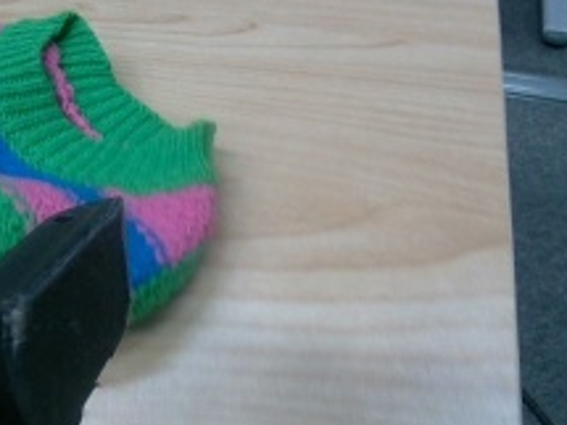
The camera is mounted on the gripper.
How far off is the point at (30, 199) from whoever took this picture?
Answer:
Close to 0.147 metres.
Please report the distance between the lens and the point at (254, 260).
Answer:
Roughly 0.172 metres.
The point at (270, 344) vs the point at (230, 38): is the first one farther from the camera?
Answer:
no
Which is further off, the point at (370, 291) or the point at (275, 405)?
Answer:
The point at (370, 291) is the more distant one.
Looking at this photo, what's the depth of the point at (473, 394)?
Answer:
Approximately 0.143 metres.
